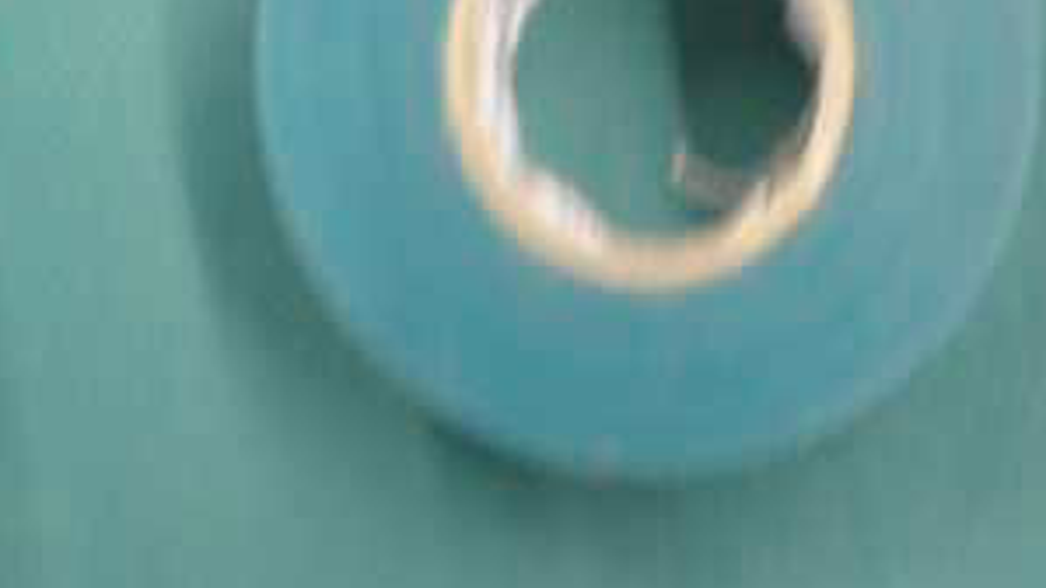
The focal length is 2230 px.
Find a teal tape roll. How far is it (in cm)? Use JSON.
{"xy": [638, 376], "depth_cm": 20.3}
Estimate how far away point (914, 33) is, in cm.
20.0
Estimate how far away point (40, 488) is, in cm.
22.2
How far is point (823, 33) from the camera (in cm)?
20.1
